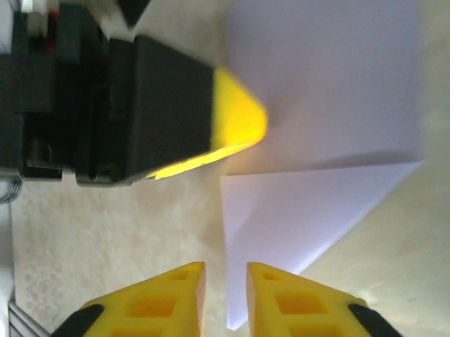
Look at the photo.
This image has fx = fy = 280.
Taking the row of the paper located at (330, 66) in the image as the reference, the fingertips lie below it.
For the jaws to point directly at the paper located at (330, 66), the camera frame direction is up.
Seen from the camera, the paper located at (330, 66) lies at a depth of 13.0 cm.
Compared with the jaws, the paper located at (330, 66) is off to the right.
